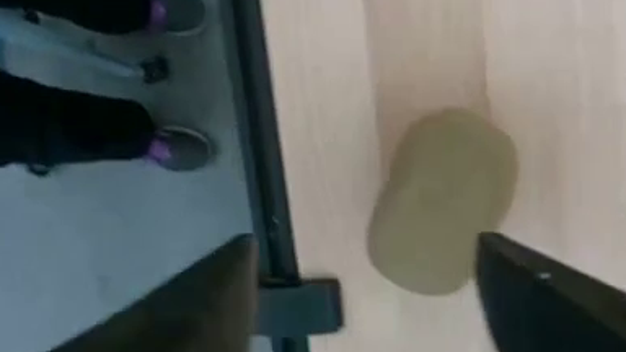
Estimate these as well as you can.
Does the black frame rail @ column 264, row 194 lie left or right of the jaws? left
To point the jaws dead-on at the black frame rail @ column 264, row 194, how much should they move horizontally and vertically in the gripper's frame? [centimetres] 3.4cm left and 4.7cm down
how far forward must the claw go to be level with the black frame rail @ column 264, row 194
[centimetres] ~13.5cm
